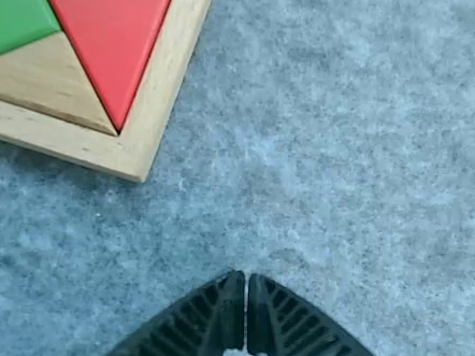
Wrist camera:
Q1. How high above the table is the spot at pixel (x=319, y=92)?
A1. approximately 0.0 cm

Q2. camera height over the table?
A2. approximately 14.2 cm

